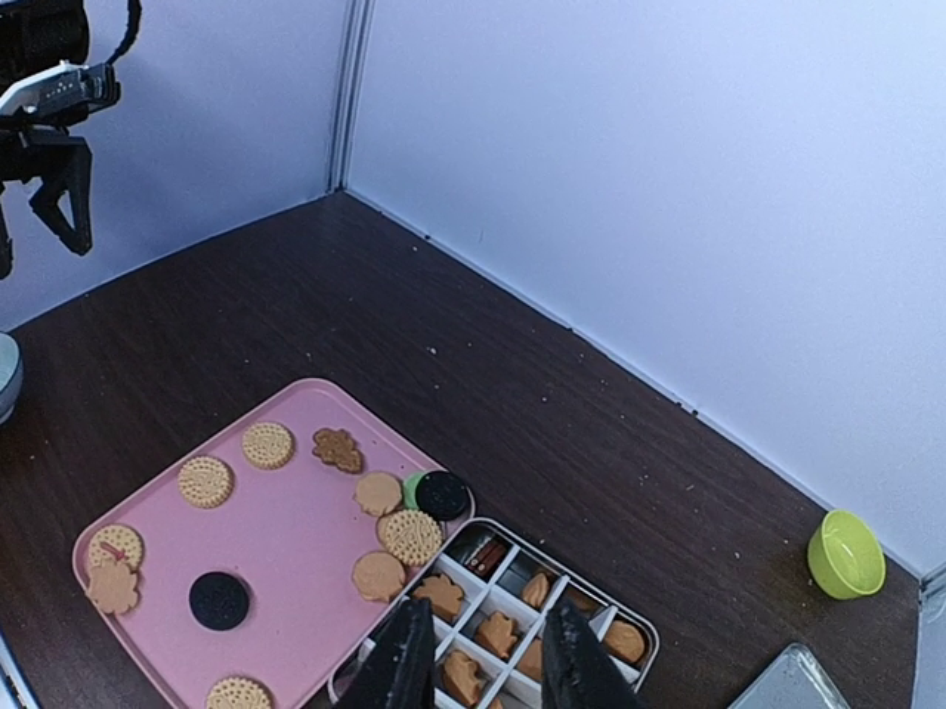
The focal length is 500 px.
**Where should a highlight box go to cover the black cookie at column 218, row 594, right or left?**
left

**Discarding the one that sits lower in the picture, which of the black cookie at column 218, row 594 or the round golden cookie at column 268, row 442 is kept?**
the round golden cookie

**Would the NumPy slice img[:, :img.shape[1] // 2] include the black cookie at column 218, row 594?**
yes

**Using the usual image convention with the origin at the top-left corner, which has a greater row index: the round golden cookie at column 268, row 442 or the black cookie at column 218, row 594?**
the black cookie

